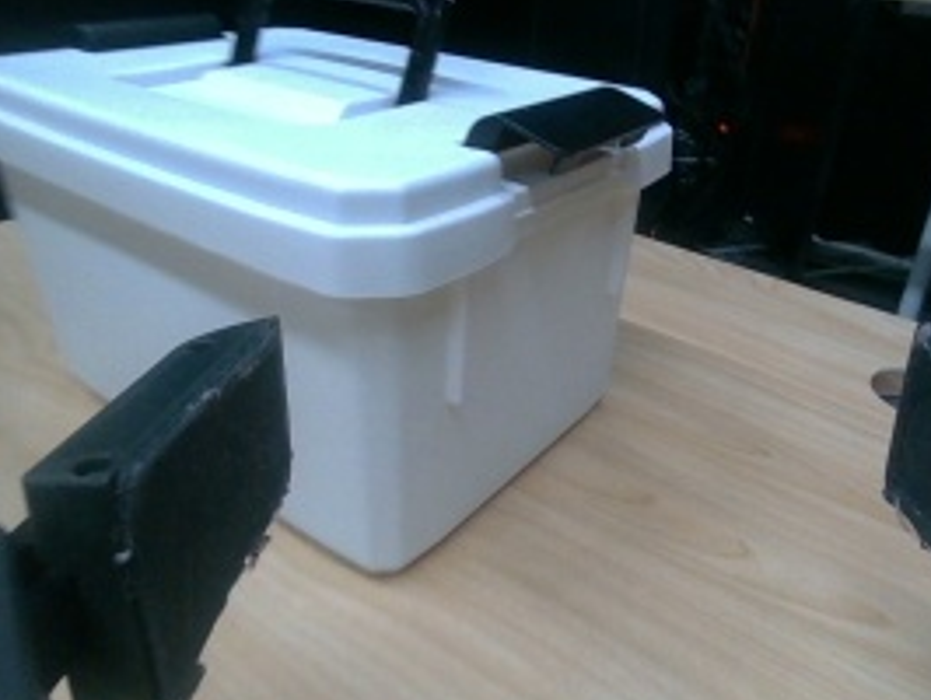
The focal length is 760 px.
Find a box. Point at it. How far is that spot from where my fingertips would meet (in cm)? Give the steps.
Where the fingertips would meet: pixel (573, 372), depth ≈ 11.2 cm
Box: pixel (299, 260), depth ≈ 19.8 cm
Ahead = object depth - fingertip depth = 19.8 - 11.2 = 8.6 cm
Right of the fingertips ≈ -6.4 cm
Down from the fingertips ≈ -2.4 cm
Straight-line distance = √(ahead² + right² + down²) = √(8.6² + (-6.4)² + (-2.4)²) = 11.0 cm
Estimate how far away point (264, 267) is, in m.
0.21
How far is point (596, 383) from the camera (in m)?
0.34
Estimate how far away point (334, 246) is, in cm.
19.1
